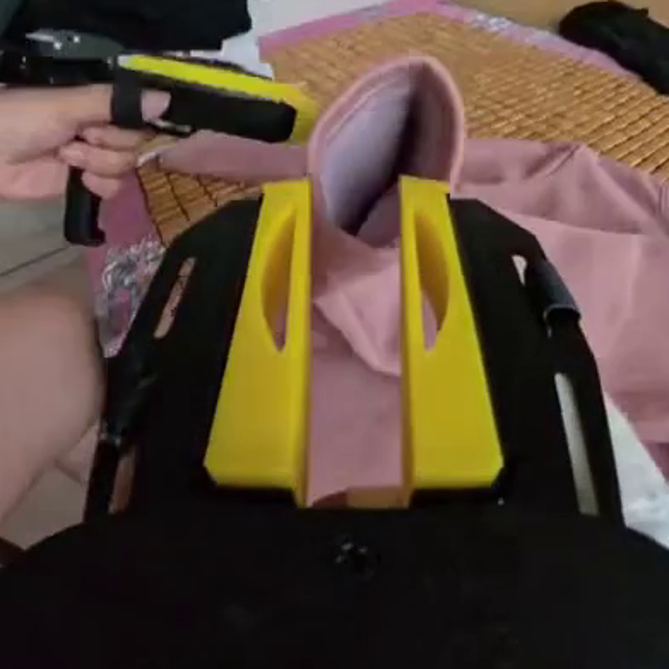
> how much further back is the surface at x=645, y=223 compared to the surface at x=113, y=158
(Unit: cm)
24
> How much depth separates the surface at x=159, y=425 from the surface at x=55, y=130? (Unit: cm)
14
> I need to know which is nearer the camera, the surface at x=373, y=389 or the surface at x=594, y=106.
surface at x=373, y=389
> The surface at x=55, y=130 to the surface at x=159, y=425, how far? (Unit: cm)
22
